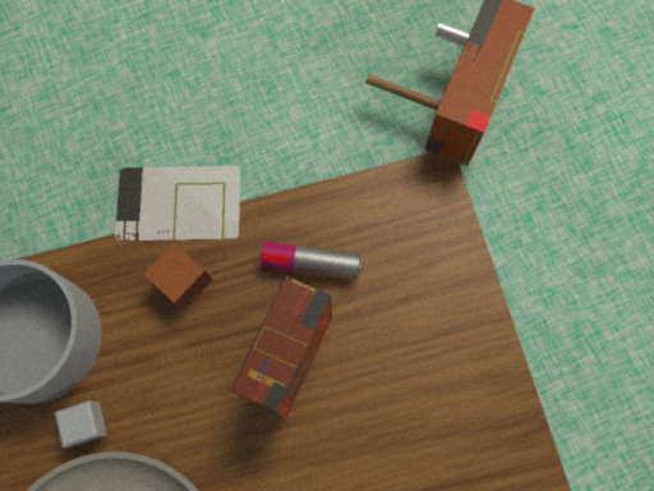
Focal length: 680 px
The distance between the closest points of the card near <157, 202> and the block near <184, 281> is 1 cm.
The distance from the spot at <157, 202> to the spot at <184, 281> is 7 cm.
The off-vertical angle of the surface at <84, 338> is 0 degrees.
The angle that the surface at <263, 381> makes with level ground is 0 degrees.
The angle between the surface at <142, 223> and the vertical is 90 degrees.
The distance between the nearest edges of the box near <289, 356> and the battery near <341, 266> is 2 cm.
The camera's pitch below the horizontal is 75 degrees.
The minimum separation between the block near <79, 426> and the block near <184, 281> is 8 cm.
